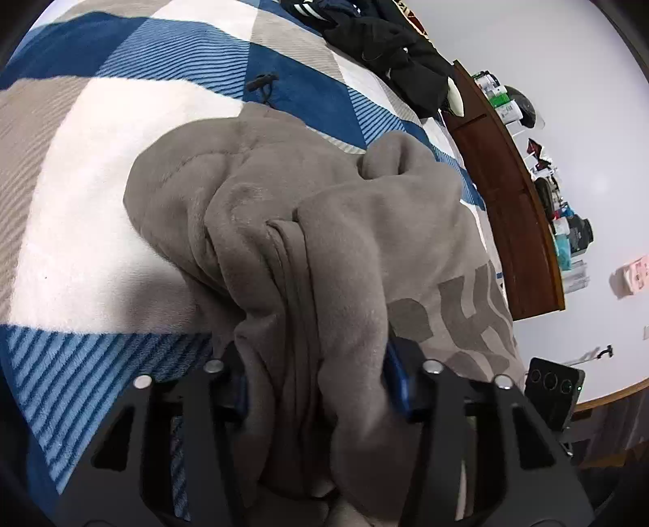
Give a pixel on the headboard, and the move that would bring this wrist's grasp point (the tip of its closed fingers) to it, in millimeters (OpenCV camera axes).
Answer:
(511, 202), offset (701, -256, 583)

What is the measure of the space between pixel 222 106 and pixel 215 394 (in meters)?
0.174

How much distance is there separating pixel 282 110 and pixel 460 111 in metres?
0.583

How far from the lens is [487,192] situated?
78.6 centimetres

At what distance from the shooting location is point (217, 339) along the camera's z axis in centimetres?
10.8

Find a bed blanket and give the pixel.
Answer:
(101, 202)

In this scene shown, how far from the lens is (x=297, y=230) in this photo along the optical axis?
96 mm

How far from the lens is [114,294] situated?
8.0 cm

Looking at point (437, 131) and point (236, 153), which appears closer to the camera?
point (236, 153)

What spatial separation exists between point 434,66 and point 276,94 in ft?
1.411

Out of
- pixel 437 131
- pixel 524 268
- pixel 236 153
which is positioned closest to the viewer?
pixel 236 153

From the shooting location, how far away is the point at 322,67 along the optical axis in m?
0.266

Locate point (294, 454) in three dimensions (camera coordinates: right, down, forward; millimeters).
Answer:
(-11, 77, 78)

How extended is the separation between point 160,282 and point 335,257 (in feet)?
0.261

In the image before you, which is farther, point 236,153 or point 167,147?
point 236,153

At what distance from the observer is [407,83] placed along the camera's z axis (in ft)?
1.276

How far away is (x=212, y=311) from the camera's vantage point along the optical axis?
0.355 feet

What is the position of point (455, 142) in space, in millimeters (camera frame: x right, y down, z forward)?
(566, -506, 862)

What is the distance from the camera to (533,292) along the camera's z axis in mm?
658
